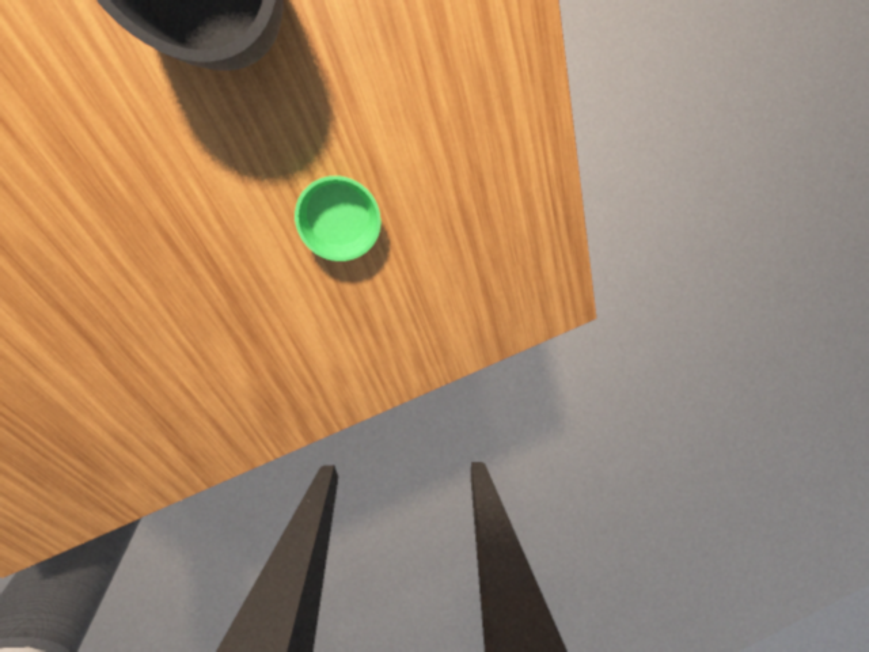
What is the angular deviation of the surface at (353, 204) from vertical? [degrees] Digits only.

90

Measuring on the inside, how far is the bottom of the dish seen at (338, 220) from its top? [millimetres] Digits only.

18

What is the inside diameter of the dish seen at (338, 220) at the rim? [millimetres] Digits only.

52

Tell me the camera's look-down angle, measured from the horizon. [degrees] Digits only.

60

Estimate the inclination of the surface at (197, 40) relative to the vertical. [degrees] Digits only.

90

